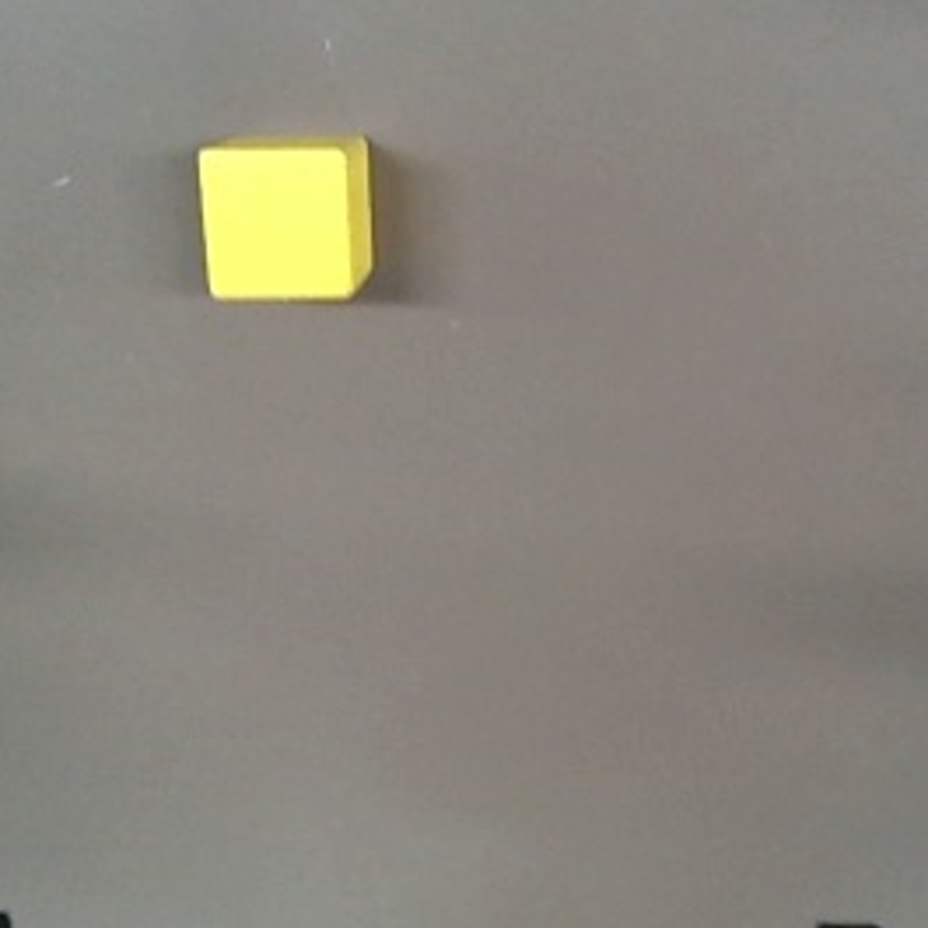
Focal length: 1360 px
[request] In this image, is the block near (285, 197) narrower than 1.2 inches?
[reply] No
